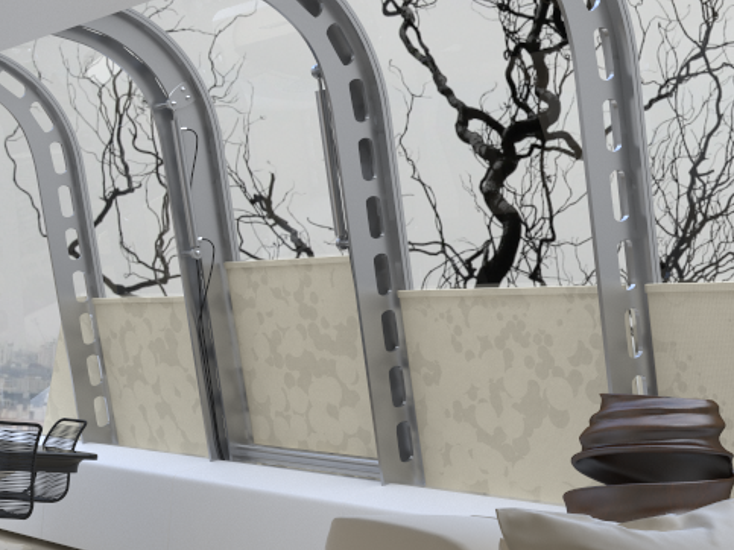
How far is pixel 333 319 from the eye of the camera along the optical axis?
24.3ft

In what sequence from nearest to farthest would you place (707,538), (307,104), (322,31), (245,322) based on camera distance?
(707,538)
(322,31)
(307,104)
(245,322)

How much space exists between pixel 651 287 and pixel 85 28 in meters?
3.56

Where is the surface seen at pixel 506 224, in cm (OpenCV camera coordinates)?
(66, -24, 647)

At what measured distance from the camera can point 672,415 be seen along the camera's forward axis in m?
4.73

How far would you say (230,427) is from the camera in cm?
809

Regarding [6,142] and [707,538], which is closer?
[707,538]

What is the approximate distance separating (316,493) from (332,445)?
0.63 metres

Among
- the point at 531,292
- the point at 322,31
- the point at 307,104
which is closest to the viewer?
the point at 531,292

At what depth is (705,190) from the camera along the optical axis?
18.5 ft

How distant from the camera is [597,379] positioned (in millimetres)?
6124

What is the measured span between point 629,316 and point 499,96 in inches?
47.6

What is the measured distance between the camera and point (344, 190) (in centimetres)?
682

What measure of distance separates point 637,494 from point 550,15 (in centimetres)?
234

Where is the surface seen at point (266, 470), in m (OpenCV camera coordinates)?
(-0.58, 1.12, 7.68)

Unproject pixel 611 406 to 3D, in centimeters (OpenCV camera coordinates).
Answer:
(88, 47, 486)

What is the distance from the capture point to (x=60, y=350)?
32.0 feet

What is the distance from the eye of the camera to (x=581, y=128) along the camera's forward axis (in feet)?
18.6

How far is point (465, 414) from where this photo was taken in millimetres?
6782

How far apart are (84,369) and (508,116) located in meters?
4.15

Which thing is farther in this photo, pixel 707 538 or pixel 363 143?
pixel 363 143

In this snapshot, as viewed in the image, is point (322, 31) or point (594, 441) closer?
point (594, 441)

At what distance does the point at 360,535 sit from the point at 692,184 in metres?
3.17
